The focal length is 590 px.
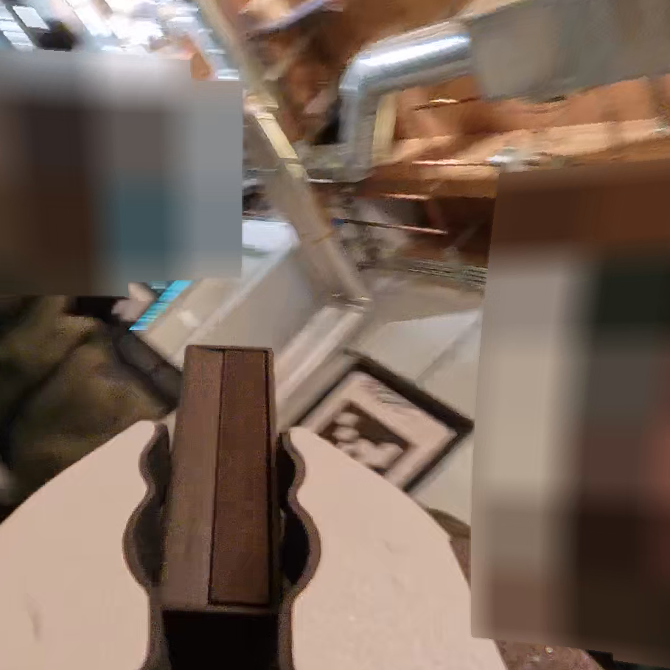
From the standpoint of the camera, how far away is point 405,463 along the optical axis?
32.65 inches

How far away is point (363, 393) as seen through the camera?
3.069 feet

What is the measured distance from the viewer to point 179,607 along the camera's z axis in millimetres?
95

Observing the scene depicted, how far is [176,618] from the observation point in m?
0.096

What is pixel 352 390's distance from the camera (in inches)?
37.25

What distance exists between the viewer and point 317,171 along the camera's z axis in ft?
13.601

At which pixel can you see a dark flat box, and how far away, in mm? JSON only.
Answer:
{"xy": [222, 480], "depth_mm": 121}

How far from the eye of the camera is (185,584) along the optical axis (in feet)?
0.327
